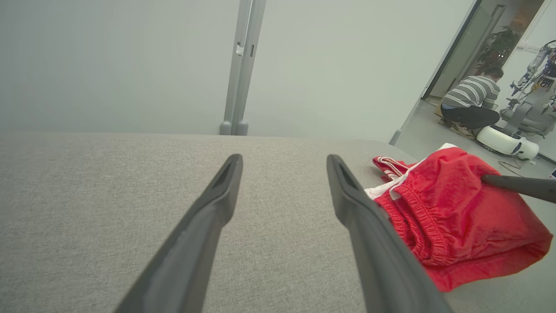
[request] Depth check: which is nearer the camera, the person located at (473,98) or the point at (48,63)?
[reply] The point at (48,63)
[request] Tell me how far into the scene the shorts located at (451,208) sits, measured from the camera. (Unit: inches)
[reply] 9.6 inches
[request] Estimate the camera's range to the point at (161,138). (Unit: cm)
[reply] 33.9 centimetres
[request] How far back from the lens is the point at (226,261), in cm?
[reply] 19.5 centimetres
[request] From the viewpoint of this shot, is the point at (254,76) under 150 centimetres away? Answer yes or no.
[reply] Yes
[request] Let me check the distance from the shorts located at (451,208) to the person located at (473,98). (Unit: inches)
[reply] 112.9 inches
